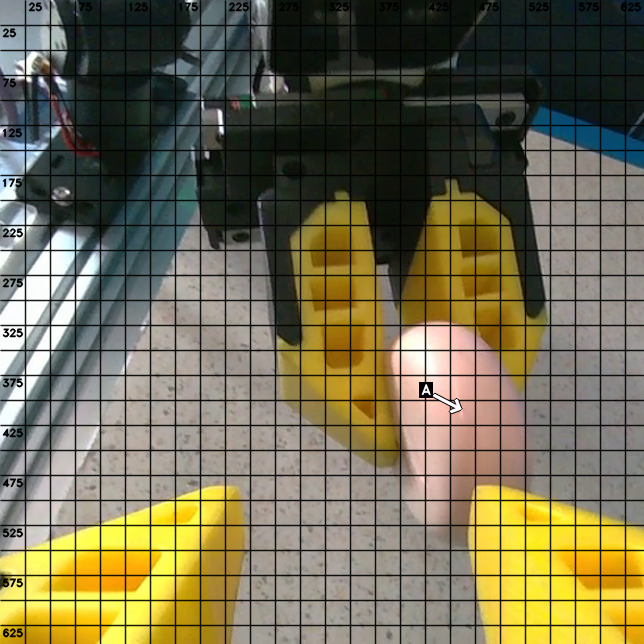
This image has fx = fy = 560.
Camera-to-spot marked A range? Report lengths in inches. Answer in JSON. {"estimate_in": 4.3}
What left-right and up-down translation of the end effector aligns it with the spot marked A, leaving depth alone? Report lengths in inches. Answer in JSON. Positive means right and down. {"right_in": 0.8, "down_in": -0.2}
